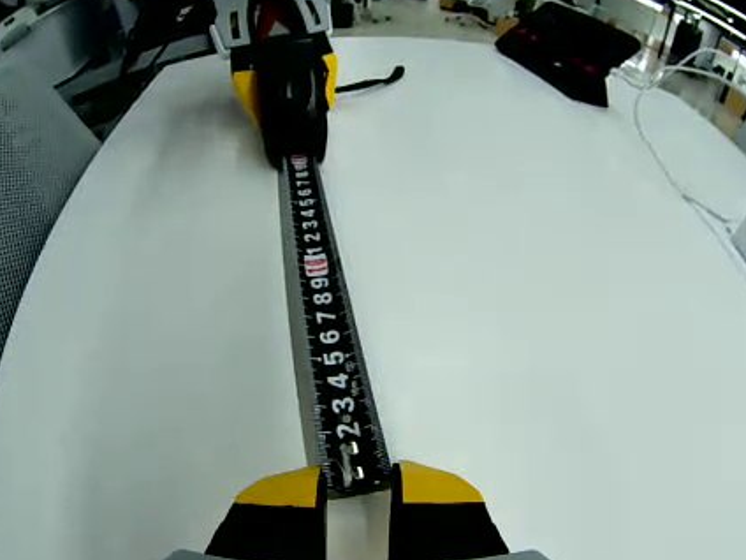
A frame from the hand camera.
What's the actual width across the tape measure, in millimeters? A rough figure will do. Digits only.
27

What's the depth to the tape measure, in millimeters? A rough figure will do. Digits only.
141

